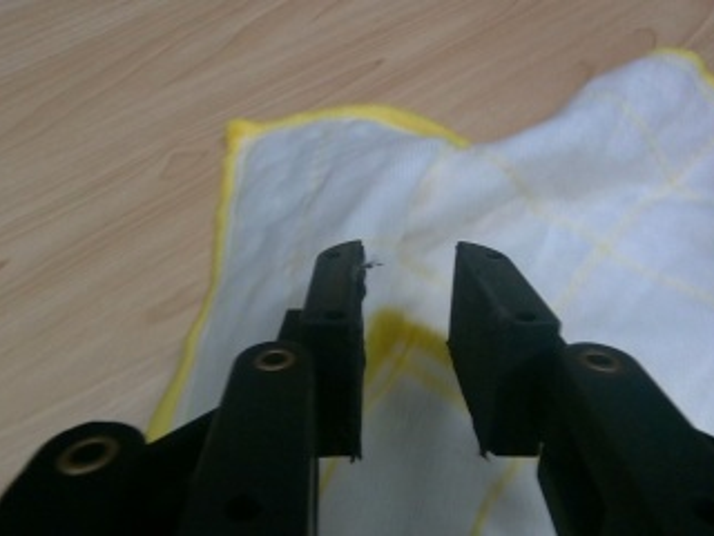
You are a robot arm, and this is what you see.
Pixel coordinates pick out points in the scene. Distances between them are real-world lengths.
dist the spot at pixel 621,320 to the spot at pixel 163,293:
15.0 cm
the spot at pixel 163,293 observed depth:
16.7 cm
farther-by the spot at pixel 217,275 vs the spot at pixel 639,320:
2.2 cm
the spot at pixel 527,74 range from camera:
21.5 cm
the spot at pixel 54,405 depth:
15.0 cm
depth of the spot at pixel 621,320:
14.7 cm
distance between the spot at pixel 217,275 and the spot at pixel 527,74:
16.1 cm
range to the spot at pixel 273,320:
15.8 cm
